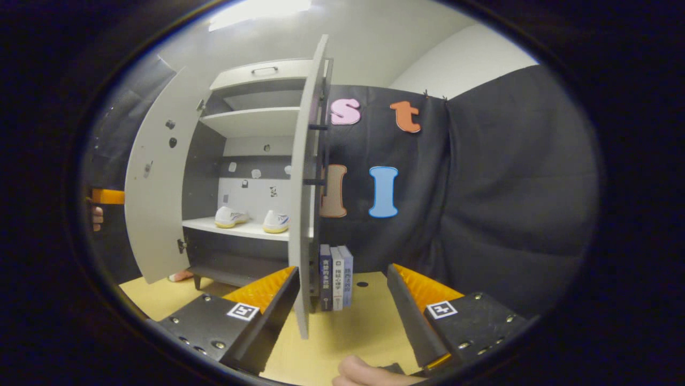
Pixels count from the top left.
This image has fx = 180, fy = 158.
Between the surface at (402, 230) and the surface at (424, 313), which is further from where the shot was taken? Answer in JSON. -> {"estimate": "surface at (402, 230)"}
Between the surface at (481, 257) and the surface at (412, 143), which is further from where the shot was taken? Answer in JSON. -> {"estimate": "surface at (412, 143)"}
Between the surface at (296, 215) and the surface at (234, 245), which is further from where the shot was taken? Answer in JSON. -> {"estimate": "surface at (234, 245)"}
Based on this photo, what's the distance between the surface at (402, 230) and the surface at (424, 313)? Use mm. A rough figure will do. Answer in JSON. -> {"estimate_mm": 942}
Give the depth of the surface at (378, 71) relative to the camera. Use mm. A rough figure will do. Answer in JSON. -> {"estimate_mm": 1579}
